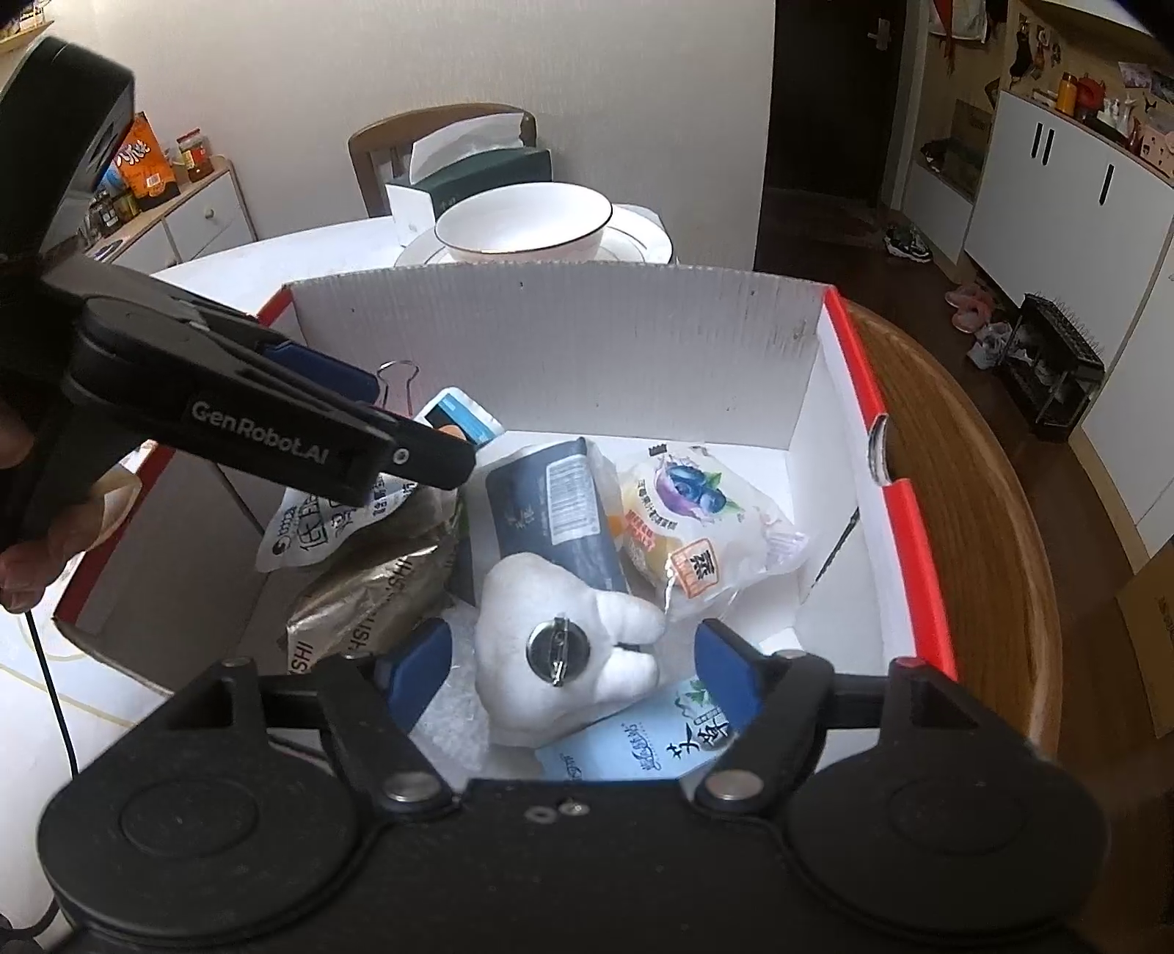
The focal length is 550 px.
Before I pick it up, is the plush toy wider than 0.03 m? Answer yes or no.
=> Yes
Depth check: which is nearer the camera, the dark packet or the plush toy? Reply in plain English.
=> The plush toy sits closer.
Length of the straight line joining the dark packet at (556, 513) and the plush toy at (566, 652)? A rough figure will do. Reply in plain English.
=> Just about 0.06 m.
